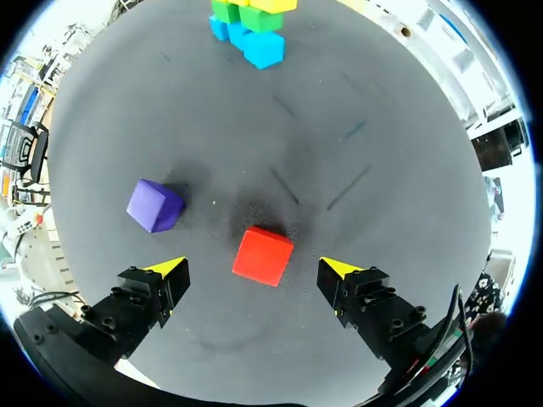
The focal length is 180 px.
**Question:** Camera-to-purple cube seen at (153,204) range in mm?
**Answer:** roughly 108 mm

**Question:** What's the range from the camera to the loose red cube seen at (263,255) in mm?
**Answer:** roughly 101 mm

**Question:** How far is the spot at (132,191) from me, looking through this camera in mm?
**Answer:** roughly 142 mm

